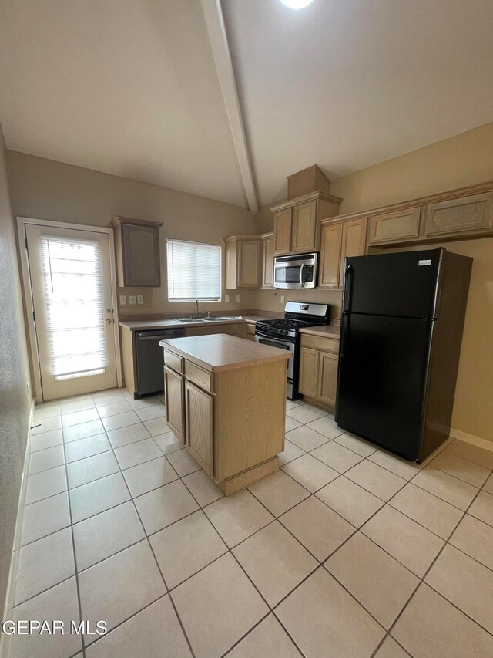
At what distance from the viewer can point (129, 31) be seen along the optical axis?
2.09 m

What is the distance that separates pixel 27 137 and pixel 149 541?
3721mm

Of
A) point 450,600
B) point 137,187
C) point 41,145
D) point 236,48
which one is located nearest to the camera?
point 450,600

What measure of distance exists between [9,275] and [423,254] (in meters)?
3.21

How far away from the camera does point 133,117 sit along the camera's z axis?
279 cm

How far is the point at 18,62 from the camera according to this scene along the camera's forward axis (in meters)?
2.13

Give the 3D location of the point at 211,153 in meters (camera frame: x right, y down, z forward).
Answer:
(-0.44, -2.21, 3.45)

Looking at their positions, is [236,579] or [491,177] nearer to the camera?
[236,579]

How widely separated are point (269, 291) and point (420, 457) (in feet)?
10.3

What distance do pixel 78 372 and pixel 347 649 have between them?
3551mm

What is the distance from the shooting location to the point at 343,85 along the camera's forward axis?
7.86ft

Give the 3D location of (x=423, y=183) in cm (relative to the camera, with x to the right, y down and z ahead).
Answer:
(177, -145, 273)

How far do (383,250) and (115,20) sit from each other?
9.87ft

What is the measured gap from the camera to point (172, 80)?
2510 mm

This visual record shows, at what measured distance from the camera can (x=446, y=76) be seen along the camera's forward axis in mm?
2100

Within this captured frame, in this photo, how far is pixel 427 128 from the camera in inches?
98.9

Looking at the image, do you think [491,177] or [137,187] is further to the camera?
[137,187]

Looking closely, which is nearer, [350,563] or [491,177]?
[350,563]

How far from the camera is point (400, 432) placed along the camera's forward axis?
90.3 inches

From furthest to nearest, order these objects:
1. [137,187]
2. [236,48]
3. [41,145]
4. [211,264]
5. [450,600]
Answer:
[211,264], [137,187], [41,145], [236,48], [450,600]

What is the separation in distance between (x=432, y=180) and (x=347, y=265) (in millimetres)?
1233

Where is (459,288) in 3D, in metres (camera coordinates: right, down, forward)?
(1.79, -0.34, 2.29)

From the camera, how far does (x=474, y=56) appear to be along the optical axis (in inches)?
76.7
